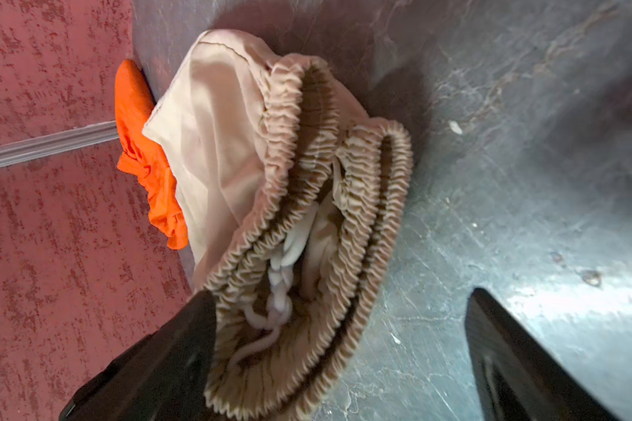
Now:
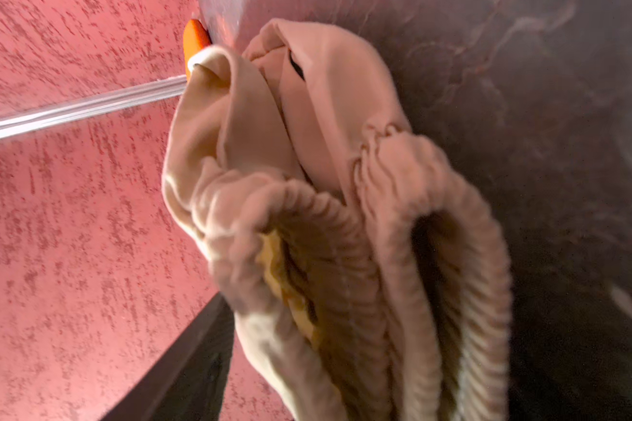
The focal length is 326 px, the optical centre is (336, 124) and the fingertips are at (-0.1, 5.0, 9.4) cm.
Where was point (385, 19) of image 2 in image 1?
[327, 17]
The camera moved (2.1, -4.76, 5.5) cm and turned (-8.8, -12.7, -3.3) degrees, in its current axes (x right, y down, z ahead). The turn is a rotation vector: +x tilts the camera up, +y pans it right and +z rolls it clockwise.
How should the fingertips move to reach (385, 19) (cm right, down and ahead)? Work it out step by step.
In image 1: (327, 17)
Lens distortion: small, but non-square pixels can throw off triangulation
Depth ≈ 10.9 cm
Right of the camera ≈ 1.6 cm
Down from the camera ≈ -3.3 cm
Offset = (right, down, depth) - fingertips = (1.6, -3.3, 10.9) - (-0.1, 5.0, 9.4) = (1.7, -8.3, 1.5) cm
Between the fingers? no
